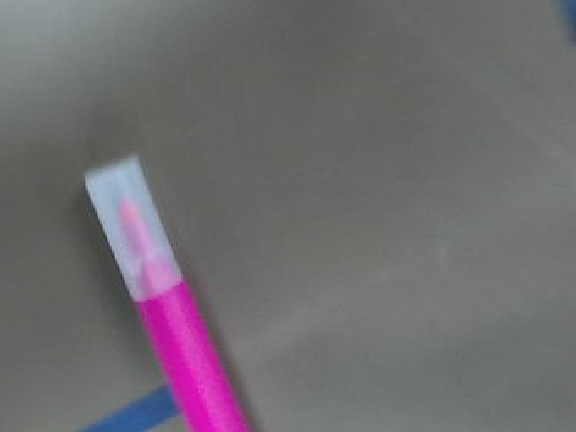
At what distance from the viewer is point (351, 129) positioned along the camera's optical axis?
0.211 m

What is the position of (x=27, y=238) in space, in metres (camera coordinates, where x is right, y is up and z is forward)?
(-0.074, -0.006, 0.220)

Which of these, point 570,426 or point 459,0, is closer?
point 459,0

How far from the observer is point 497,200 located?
21.6 centimetres

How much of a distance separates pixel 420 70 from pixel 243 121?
48 mm

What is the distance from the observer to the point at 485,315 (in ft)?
0.736

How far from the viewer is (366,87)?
8.19 inches

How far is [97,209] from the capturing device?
21.0cm

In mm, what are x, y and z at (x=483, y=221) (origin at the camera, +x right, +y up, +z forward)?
(53, -1, 217)

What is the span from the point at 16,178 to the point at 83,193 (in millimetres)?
20

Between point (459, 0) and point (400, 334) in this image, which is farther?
point (400, 334)

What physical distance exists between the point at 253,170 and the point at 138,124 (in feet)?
0.111

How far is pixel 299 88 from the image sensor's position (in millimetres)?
208

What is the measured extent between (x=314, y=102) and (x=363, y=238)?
0.040 meters

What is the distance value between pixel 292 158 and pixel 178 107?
0.110 ft

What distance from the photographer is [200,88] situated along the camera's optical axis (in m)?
0.208

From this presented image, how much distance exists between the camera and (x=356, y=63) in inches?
8.12

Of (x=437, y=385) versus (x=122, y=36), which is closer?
(x=122, y=36)

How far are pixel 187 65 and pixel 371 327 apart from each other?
0.294 feet

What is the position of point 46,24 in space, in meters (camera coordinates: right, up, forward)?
(-0.064, 0.051, 0.204)

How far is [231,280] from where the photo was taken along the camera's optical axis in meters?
0.222
